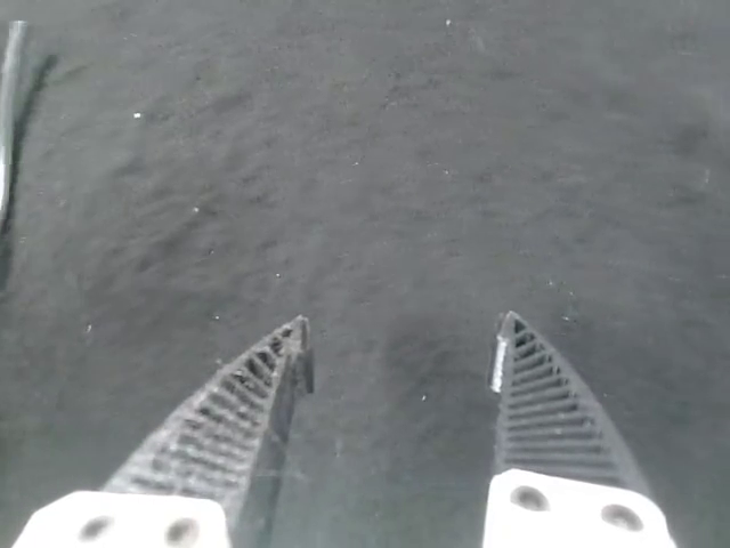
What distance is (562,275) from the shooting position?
0.17 meters

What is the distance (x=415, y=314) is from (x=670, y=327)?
7.8 centimetres

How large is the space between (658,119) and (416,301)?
0.11 meters

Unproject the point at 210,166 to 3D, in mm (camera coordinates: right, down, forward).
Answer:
(-53, -36, 187)

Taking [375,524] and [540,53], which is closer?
[375,524]

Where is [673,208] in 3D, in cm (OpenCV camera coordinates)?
(10.4, -1.9, 17.2)

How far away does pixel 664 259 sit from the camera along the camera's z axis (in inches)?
6.59

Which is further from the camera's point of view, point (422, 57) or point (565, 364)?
point (422, 57)

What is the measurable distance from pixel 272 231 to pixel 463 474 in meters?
0.10

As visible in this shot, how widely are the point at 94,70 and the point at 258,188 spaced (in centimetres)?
8.5

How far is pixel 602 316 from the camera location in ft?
0.54

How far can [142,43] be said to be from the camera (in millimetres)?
204

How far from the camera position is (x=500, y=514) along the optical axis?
2.90 inches

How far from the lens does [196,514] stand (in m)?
0.07

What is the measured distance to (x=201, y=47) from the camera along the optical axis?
0.20 metres

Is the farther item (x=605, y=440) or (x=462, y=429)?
(x=462, y=429)

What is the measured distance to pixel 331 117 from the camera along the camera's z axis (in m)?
0.19

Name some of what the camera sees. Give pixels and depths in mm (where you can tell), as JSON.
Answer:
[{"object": "cable", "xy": [9, 114]}, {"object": "bare black counter", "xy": [376, 171], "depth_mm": 183}]
